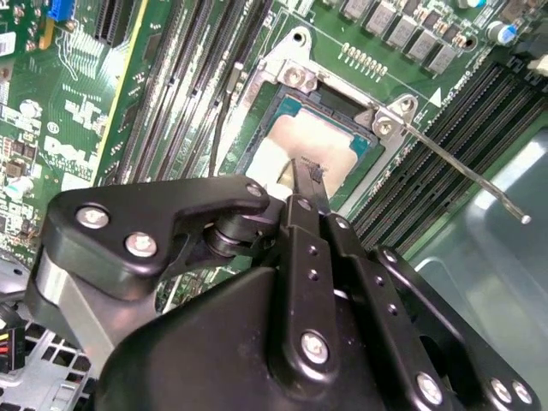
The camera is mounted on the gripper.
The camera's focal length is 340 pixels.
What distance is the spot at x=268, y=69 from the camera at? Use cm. roughly 14.2 centimeters
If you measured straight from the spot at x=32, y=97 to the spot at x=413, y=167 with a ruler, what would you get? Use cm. roughly 17.8 centimeters
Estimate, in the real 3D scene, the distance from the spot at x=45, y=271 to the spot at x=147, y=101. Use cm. roughly 9.8 centimeters
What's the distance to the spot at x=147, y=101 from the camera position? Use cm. roughly 14.8 centimeters
